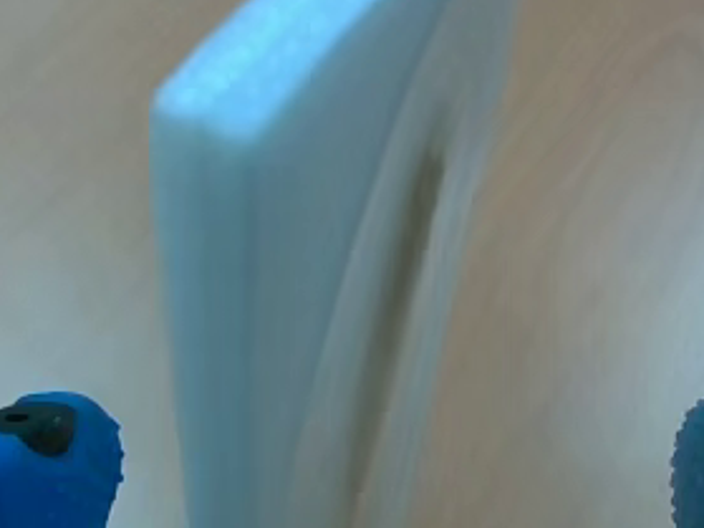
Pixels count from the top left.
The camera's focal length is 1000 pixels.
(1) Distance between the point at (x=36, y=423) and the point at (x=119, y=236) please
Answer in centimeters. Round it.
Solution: Best guess: 14 cm.
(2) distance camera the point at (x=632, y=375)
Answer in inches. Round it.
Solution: Roughly 9 in from the viewpoint.
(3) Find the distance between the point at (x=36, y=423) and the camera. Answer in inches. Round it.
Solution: Looks like 4 in.
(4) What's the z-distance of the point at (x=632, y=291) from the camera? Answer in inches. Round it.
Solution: Looks like 10 in.
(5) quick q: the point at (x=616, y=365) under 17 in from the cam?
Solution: yes
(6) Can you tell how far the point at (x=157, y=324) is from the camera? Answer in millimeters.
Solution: Close to 222 mm.
